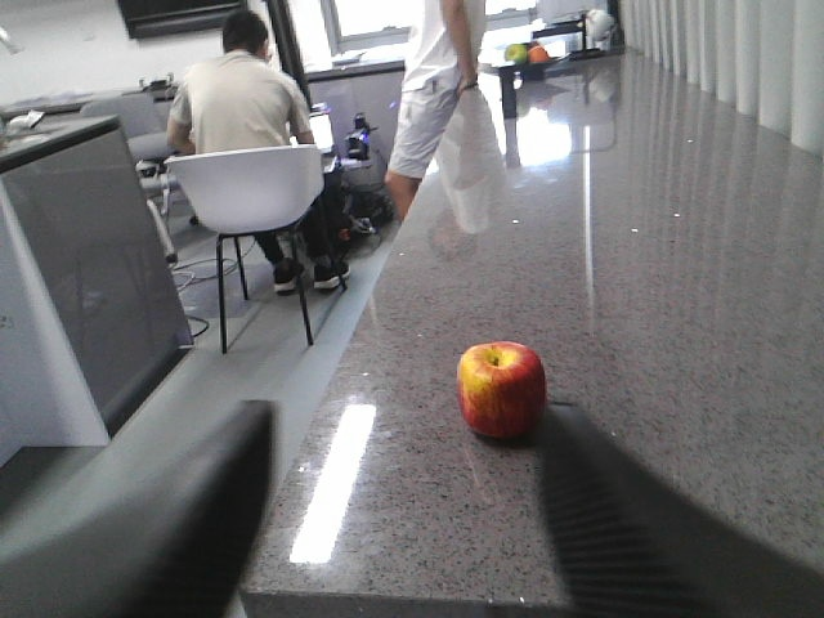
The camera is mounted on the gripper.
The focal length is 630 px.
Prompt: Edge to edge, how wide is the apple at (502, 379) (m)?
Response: ~0.067 m

